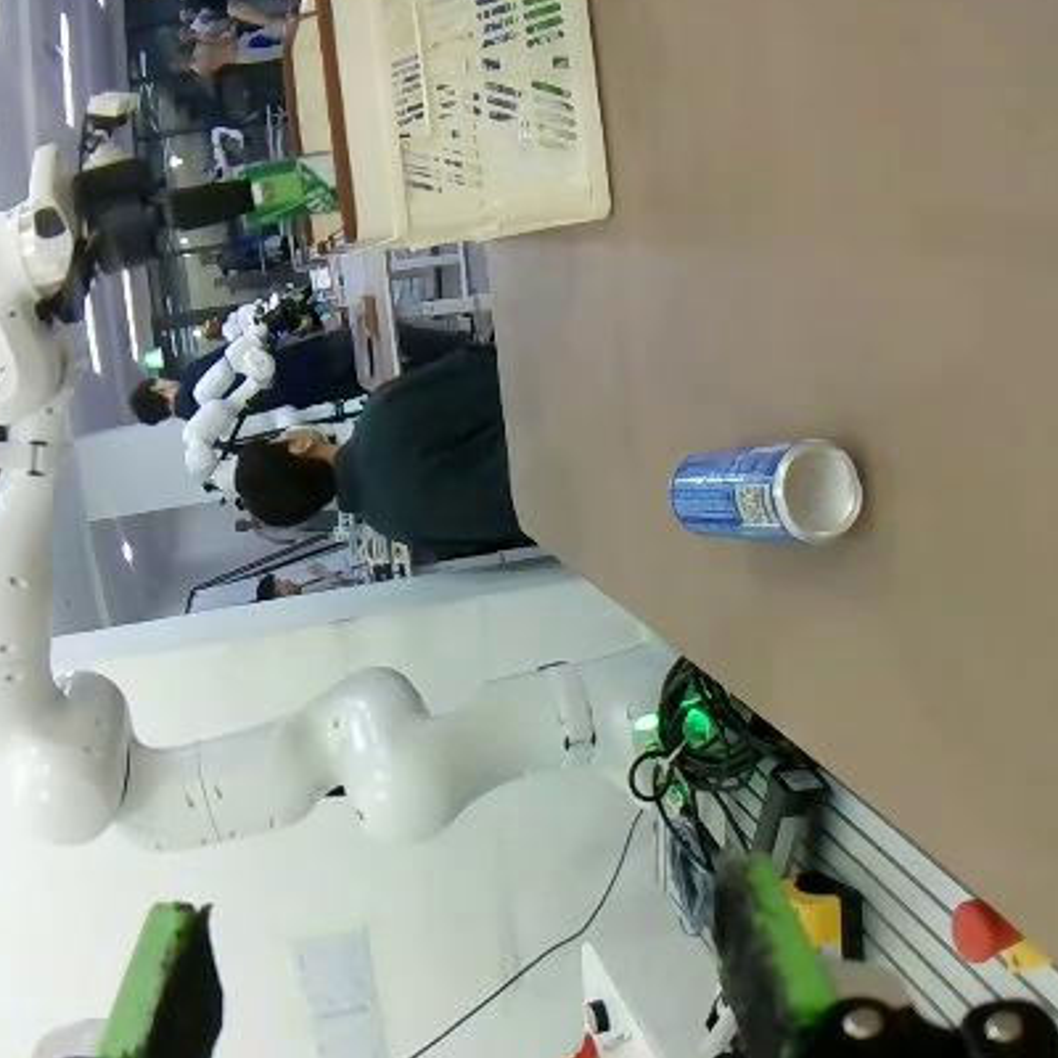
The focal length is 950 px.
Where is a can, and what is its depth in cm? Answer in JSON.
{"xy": [797, 490], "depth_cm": 46.5}
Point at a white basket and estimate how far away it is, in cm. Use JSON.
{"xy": [490, 85], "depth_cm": 62.2}
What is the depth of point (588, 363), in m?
0.805
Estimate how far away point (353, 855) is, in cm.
211.3
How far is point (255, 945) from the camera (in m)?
2.125
